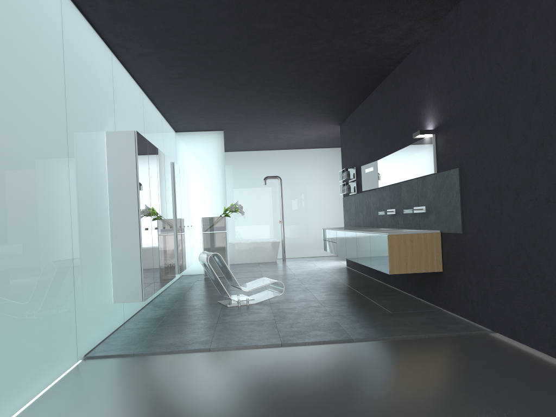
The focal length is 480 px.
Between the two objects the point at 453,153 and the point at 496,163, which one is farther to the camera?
the point at 453,153

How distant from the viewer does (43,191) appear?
422 cm

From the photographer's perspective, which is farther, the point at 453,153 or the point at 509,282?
the point at 453,153

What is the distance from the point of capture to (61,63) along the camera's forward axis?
477 centimetres

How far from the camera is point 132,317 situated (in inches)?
279

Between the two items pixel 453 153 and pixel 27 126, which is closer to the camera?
pixel 27 126

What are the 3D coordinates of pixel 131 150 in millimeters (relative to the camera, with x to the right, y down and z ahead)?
(-1889, -882, 6215)

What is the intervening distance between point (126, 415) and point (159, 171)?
4.89 m

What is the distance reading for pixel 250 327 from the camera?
19.8ft

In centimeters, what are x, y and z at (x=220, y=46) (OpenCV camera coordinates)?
(-80, -241, 671)

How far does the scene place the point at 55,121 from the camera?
4.55 m

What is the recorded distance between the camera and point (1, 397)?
11.0 ft

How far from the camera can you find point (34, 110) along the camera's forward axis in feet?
13.5

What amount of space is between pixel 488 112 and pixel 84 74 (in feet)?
14.7

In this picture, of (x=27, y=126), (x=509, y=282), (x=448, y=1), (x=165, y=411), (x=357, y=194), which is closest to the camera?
(x=165, y=411)

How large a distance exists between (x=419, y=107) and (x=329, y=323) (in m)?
3.46

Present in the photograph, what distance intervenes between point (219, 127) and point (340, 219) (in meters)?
6.20

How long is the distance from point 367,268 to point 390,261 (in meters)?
4.23

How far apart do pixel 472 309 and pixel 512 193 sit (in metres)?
1.64

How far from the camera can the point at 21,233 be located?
3775 millimetres

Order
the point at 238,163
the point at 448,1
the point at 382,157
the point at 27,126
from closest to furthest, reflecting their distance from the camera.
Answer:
the point at 27,126, the point at 448,1, the point at 382,157, the point at 238,163

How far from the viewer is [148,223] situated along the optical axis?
670cm

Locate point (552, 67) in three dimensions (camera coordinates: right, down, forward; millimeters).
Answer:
(2303, -1270, 4039)
